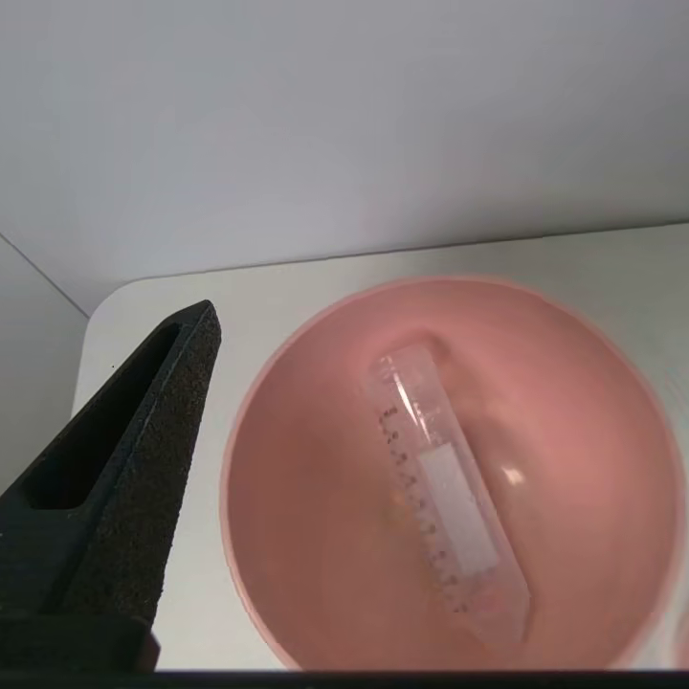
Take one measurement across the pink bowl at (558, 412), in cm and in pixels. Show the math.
True size ≈ 14.9 cm
Edges: (224, 473), (681, 473)
Size in the image = 681 − 224 = 457 px
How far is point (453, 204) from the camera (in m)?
0.300
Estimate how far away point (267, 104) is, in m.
0.232
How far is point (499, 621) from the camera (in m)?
0.232
